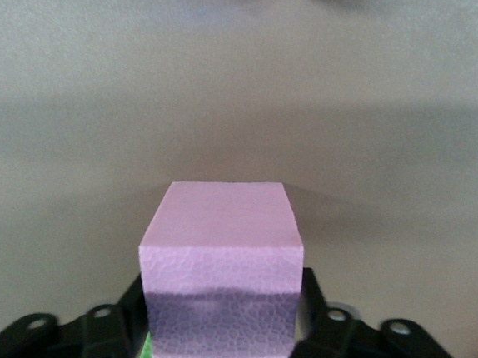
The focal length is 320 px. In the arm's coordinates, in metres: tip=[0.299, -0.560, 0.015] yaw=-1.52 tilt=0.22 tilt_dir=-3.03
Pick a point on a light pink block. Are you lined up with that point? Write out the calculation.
Light pink block: pixel (221, 239)
Where the gripper would land: (228, 290)
Gap right in the image ≈ 0.000 m
Gap up in the image ≈ 0.046 m
Image right, in the arm's axes = (cos(yaw), sin(yaw)) = (cos(-1.52), sin(-1.52)) = (0.051, -0.999)
Image up, in the arm's axes = (-sin(yaw), cos(yaw)) = (0.999, 0.051)
Move = gap right * image right + gap up * image up = 0.000 * (0.051, -0.999) + 0.046 * (0.999, 0.051) = (0.046, 0.002) m
Goal = tip + move = (0.299, -0.560) + (0.046, 0.002) = (0.345, -0.558) m
Distance to move = sqrt(0.046^2 + 0.002^2) = 0.046 m
Lined up (within 0.02 m)? 0.046 >= 0.02, so no
